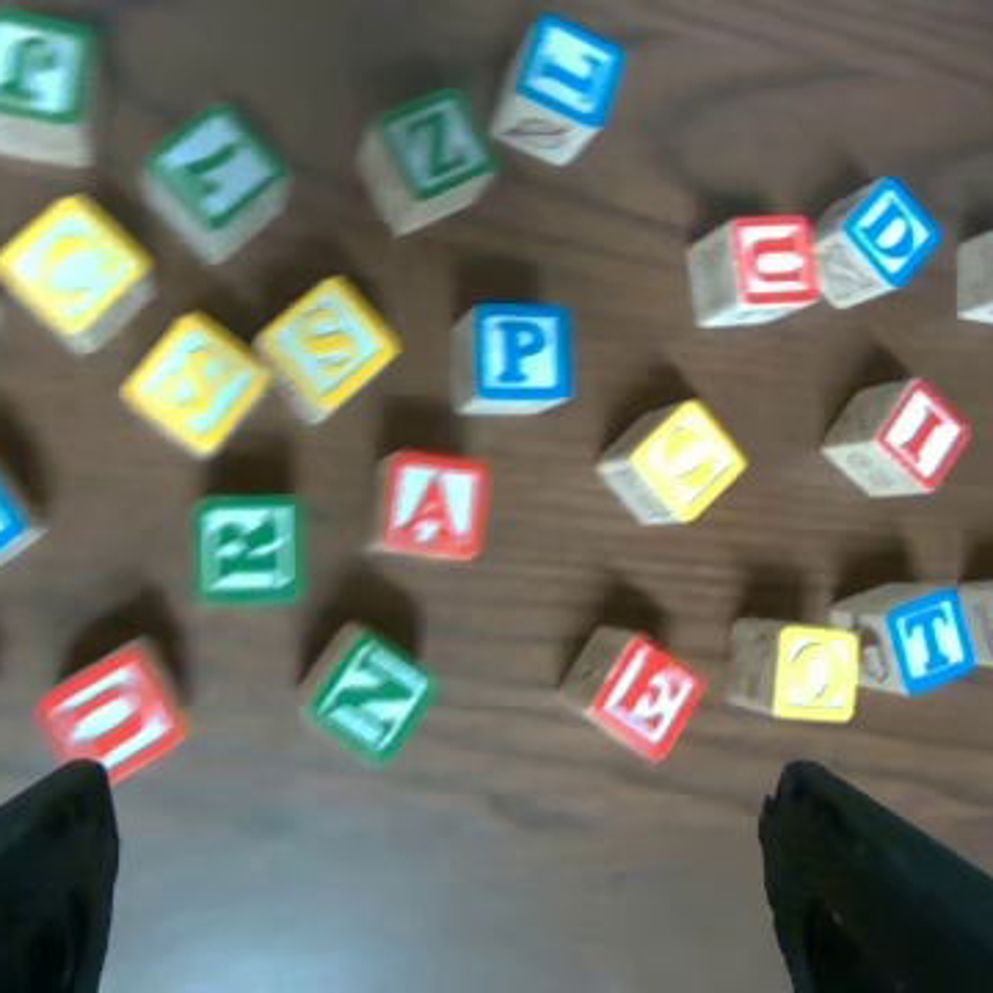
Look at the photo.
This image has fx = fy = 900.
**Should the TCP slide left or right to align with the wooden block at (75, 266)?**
Left

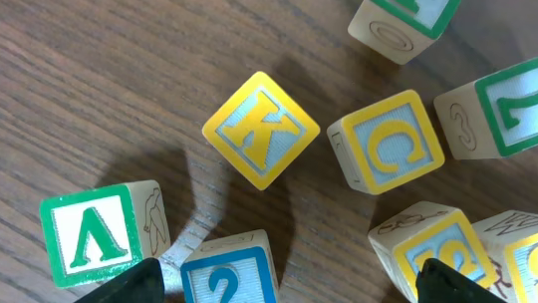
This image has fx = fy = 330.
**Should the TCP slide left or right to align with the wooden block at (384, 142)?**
Right

